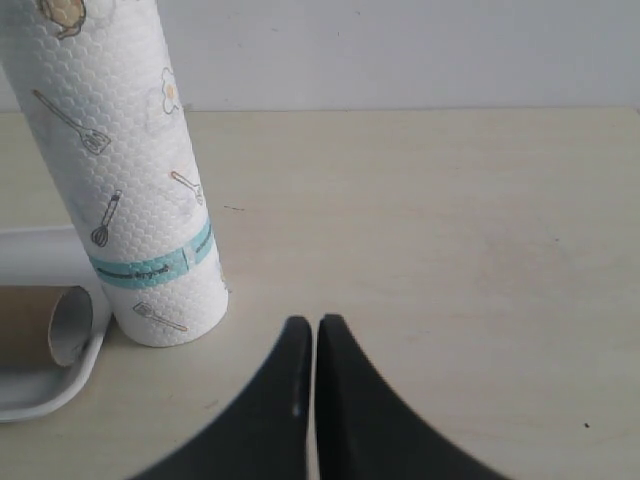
Need depth of the surface at [123, 126] from the camera. Answer in centimeters. Number only.
Answer:
25.2
Where in the image do you see any roll, and how far from the camera (in centimeters)?
Answer:
[131, 179], 26.8 centimetres
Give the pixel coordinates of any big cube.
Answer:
Not in view.
